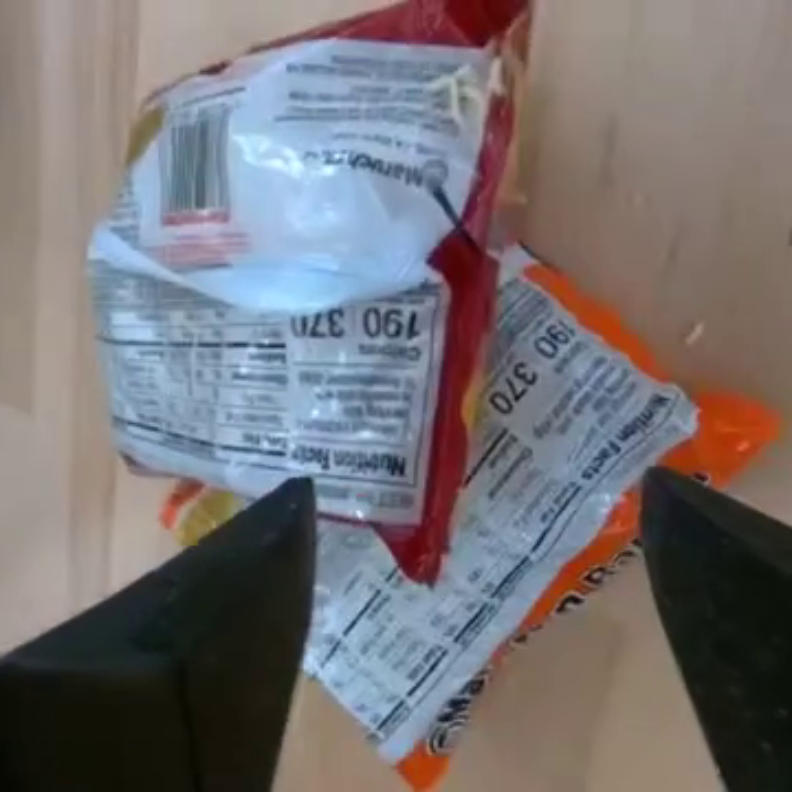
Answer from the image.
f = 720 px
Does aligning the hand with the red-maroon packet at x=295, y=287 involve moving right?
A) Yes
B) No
B)

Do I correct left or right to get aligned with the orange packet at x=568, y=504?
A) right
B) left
A)

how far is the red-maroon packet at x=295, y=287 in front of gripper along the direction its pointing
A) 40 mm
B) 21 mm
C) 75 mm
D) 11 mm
A)

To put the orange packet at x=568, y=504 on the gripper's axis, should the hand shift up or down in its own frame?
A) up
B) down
B)

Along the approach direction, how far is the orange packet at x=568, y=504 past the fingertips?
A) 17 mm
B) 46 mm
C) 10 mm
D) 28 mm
B)

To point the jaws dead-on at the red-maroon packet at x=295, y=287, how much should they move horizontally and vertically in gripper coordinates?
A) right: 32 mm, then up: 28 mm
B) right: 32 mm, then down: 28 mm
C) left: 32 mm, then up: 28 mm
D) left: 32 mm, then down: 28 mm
C)

